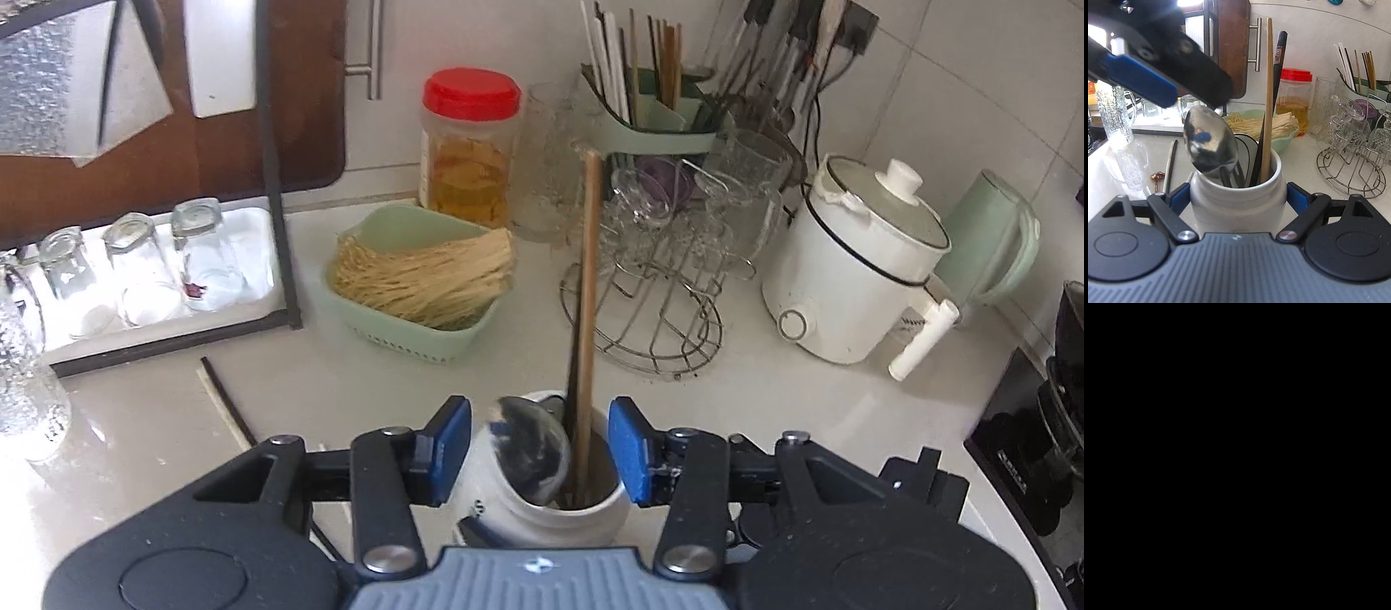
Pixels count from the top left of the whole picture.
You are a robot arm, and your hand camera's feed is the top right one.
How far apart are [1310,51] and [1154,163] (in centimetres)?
47.9

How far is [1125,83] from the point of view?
0.079 m

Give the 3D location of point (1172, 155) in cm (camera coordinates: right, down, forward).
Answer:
(-14.2, 0.9, 34.5)

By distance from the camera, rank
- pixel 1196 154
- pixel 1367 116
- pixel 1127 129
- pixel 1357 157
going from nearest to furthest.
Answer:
pixel 1196 154 < pixel 1367 116 < pixel 1357 157 < pixel 1127 129

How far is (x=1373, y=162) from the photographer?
302mm

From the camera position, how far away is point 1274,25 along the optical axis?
0.359 m

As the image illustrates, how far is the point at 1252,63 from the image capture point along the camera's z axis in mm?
407

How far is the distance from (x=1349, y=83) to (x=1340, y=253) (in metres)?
0.412

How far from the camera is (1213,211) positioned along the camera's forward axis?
98mm

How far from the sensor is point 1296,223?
0.064 metres

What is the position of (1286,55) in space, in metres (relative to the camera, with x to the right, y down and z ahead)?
(0.129, -0.259, 0.399)

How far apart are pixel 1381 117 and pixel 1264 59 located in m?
0.326

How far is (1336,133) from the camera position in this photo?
28.2 cm

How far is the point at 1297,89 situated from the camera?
0.363 metres

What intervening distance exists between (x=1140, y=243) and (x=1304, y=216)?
0.218 ft

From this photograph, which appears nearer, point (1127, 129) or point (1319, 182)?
point (1319, 182)

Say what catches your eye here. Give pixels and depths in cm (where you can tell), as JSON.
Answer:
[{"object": "white ceramic jar", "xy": [1237, 210], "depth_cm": 9.5}, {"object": "small copper spoon", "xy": [1157, 176], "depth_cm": 28.7}, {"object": "black chopstick", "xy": [1278, 77]}, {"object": "wooden chopstick", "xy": [1267, 105]}, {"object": "metal spoon", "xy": [1209, 140], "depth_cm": 9.6}]

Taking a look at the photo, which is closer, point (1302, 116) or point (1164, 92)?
point (1164, 92)
